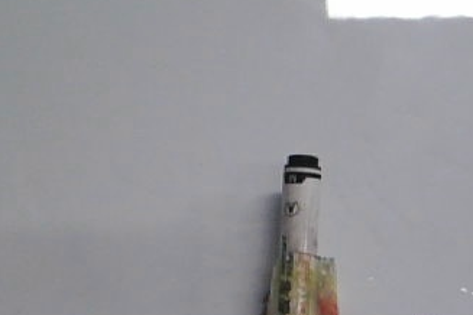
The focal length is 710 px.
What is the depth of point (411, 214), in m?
0.308
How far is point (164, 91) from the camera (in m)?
0.303
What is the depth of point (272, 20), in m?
0.310
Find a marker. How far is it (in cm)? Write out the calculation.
Location: (298, 247)
Edge pixels: (277, 301), (314, 302)
Size in the image = sqrt((314 - 277)**2 + (302 - 301)**2) = 37 px
Actual size ~ 1.5 cm
Depth = focal length * actual size / size in the image = 710 * 1.5 / 37 = 28.8 cm
